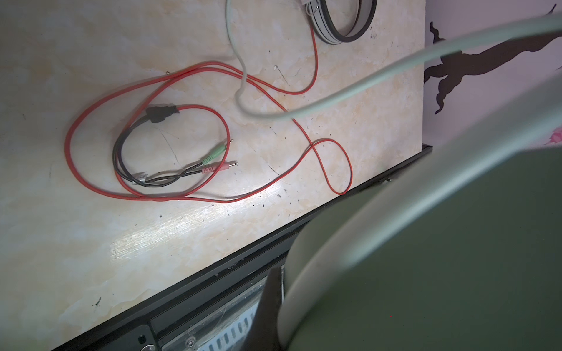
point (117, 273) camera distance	21.9cm
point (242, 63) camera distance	25.9cm
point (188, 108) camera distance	23.0cm
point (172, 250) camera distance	24.7cm
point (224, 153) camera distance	26.4cm
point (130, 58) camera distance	19.5cm
